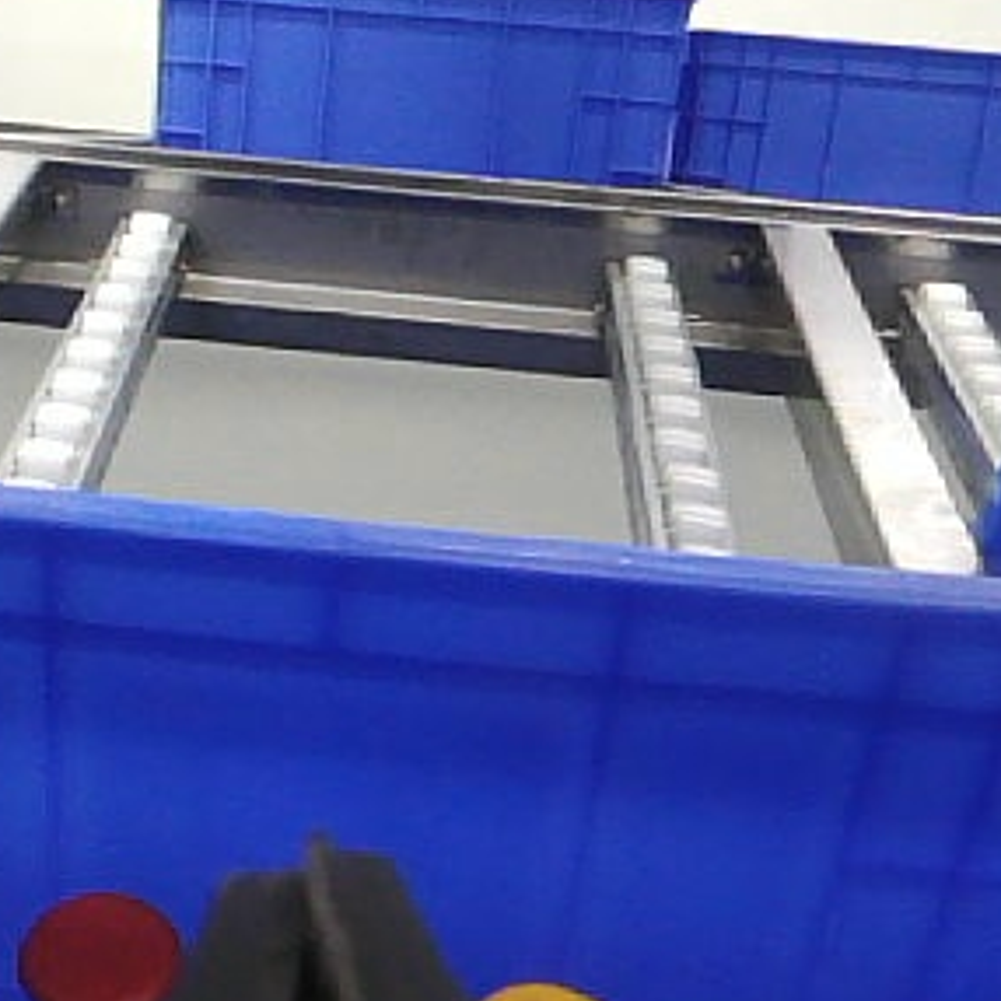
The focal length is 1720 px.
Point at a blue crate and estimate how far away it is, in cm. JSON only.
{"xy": [309, 64], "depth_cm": 143.2}
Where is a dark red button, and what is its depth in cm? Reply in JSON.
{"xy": [99, 957], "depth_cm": 40.4}
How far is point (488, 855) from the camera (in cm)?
45.0
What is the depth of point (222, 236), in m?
1.088
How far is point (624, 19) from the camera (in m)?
1.400
